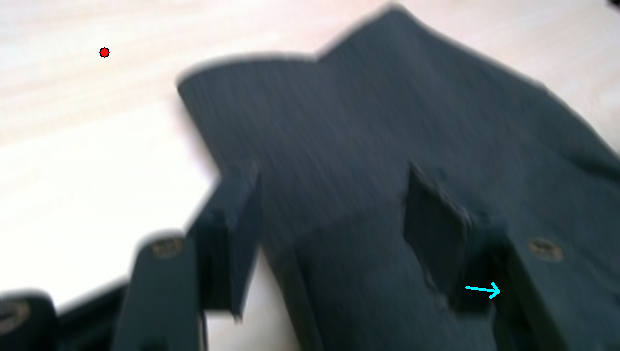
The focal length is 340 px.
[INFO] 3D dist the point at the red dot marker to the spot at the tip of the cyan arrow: 0.248m
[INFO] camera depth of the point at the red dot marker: 0.215m
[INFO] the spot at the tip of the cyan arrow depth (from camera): 0.070m
